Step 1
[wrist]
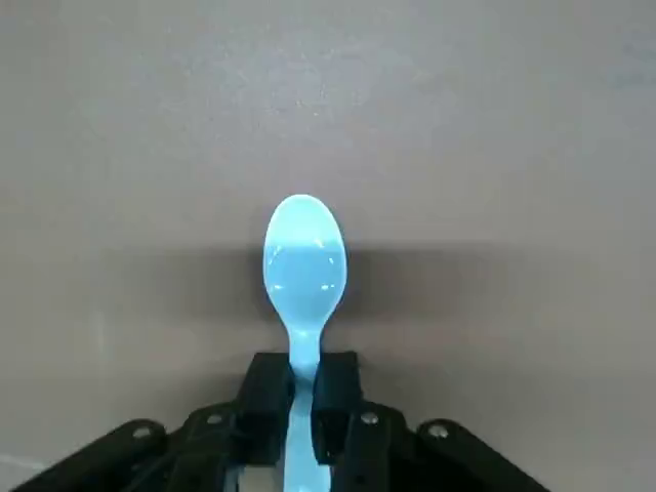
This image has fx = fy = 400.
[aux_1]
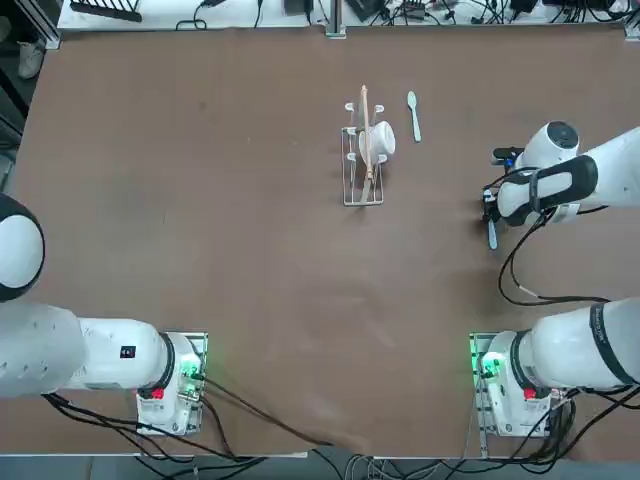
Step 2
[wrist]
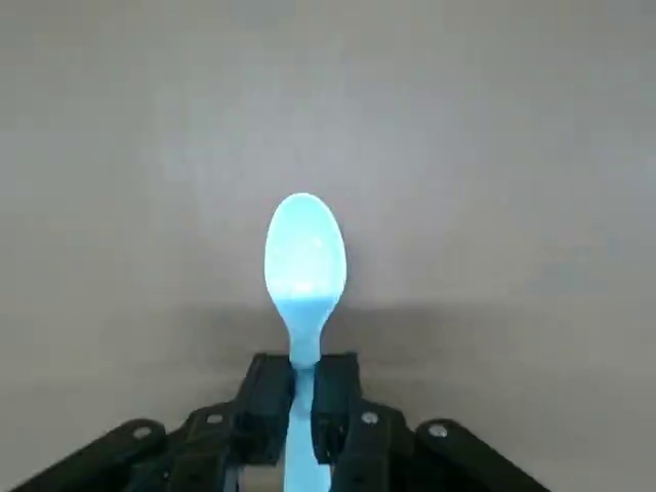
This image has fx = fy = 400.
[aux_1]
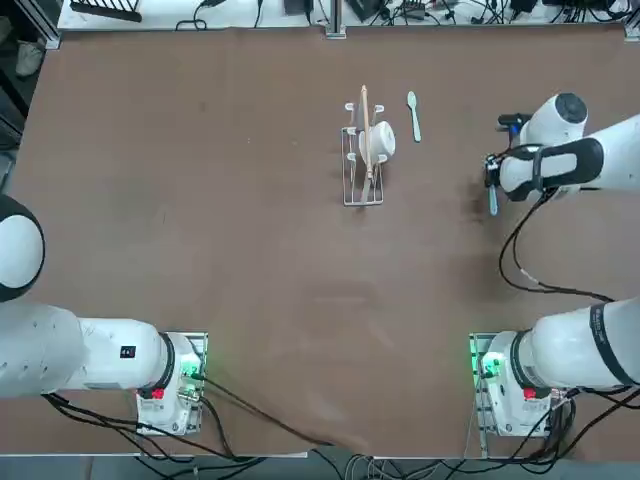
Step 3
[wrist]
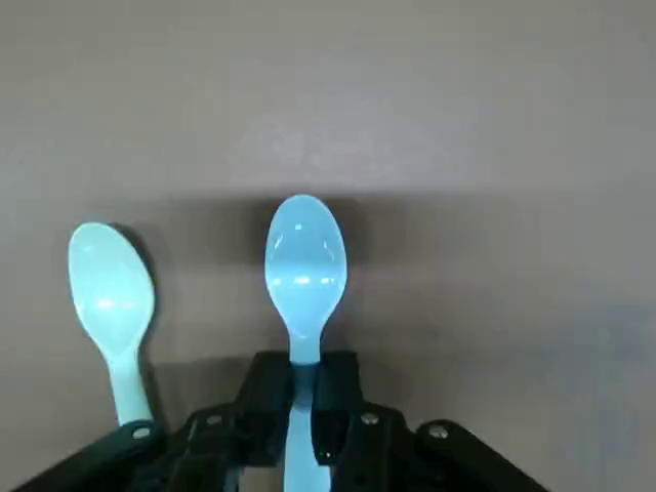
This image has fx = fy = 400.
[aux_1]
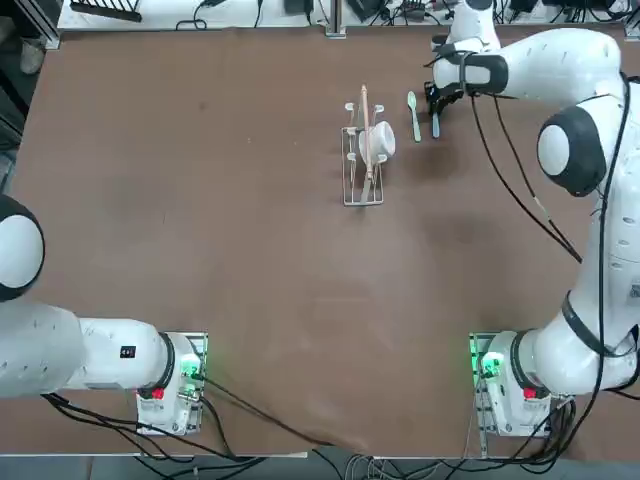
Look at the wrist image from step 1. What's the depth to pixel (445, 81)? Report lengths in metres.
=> roughly 0.145 m
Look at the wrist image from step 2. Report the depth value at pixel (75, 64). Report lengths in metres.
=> roughly 0.207 m
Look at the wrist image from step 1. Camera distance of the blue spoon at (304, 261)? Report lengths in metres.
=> roughly 0.144 m
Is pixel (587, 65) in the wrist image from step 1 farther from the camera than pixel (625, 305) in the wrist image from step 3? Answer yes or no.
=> no
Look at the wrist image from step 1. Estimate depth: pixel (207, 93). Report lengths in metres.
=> roughly 0.144 m
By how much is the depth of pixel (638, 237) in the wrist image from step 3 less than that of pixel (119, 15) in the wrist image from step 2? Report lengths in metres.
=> 0.049 m
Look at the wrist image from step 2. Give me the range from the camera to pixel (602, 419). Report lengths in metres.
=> roughly 0.210 m
